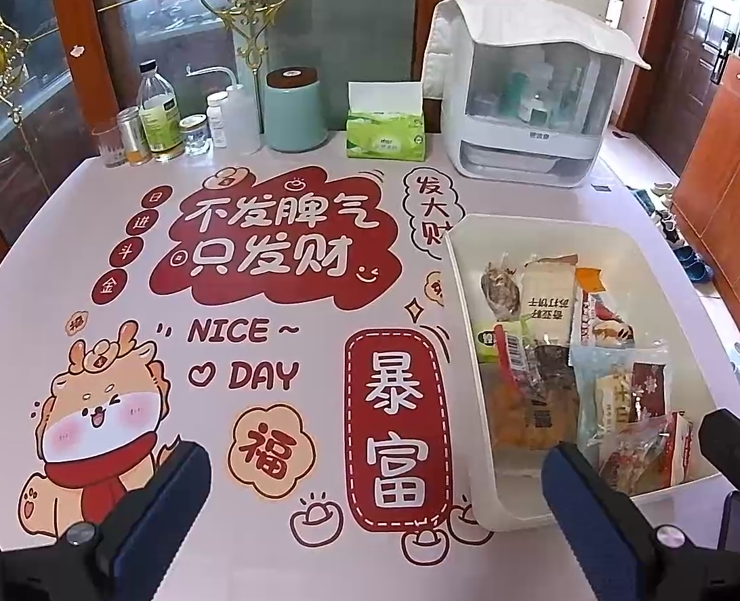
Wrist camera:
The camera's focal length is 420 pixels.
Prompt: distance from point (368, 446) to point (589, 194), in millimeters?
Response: 578 mm.

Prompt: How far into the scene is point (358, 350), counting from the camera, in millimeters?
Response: 429 mm.

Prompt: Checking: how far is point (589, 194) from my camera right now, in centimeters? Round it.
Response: 65 cm.

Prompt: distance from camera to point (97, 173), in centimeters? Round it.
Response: 70 cm.

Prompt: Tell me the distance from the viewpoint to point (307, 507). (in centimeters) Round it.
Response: 32 cm.

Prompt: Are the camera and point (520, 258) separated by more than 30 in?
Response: Nope.

